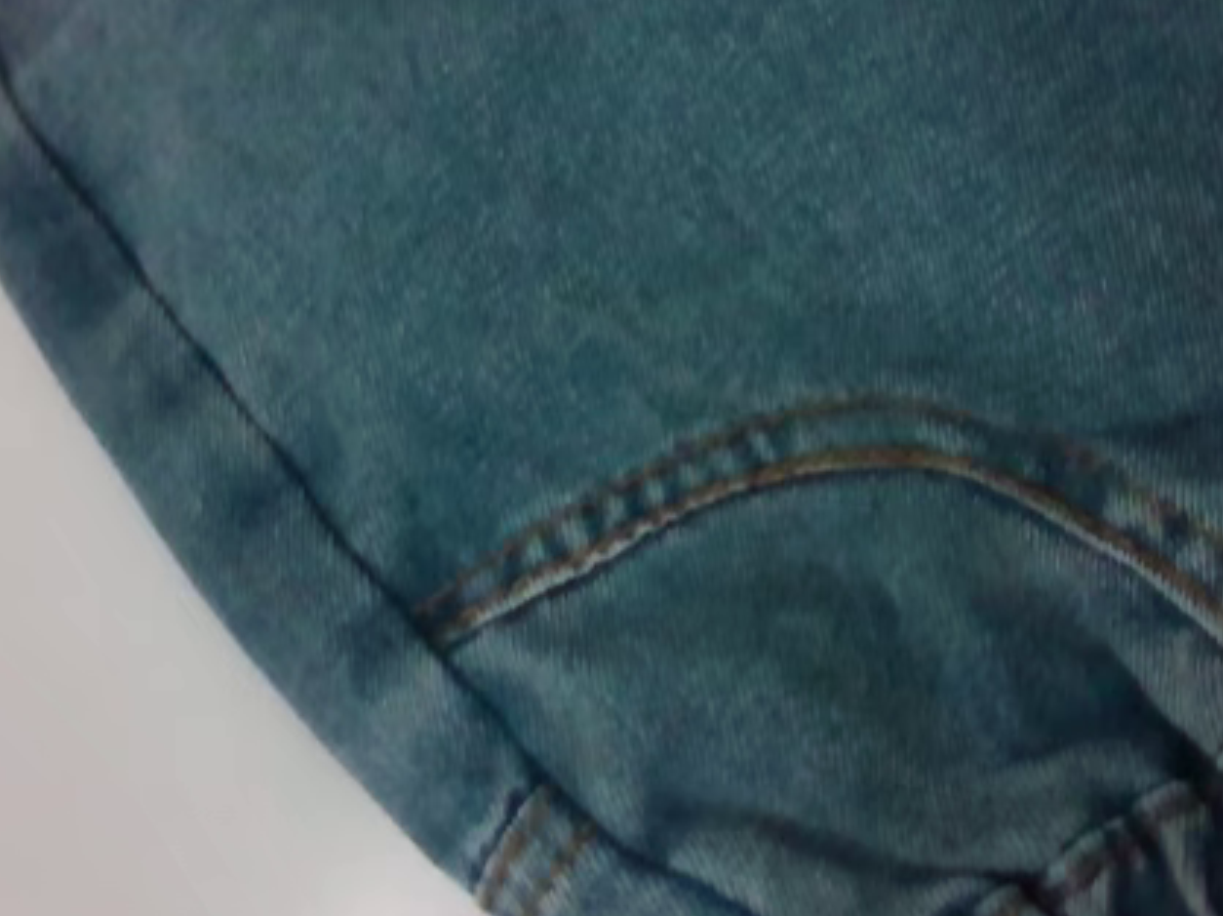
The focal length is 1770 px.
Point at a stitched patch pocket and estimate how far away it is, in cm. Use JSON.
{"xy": [855, 654], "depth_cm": 23.7}
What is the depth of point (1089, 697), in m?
0.23
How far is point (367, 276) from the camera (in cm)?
26.0
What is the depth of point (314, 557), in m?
0.26
